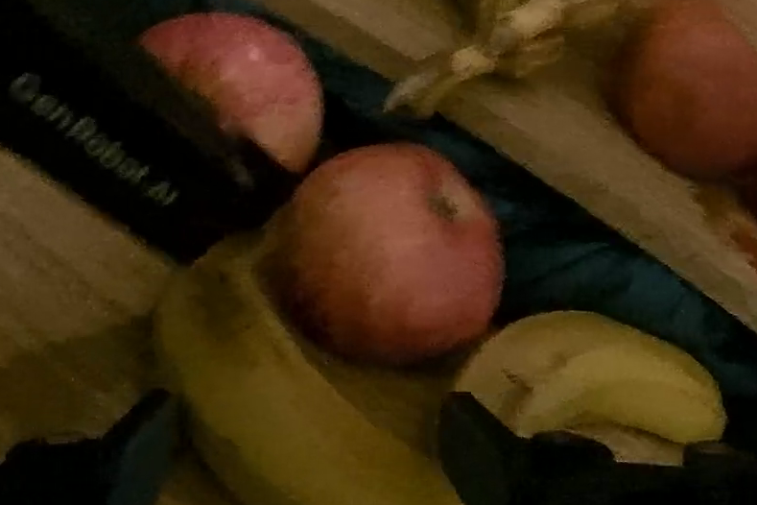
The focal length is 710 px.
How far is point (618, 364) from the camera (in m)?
0.21
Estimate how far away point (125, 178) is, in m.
0.12
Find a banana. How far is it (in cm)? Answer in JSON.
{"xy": [342, 490], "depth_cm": 14.8}
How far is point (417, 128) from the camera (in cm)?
23.6
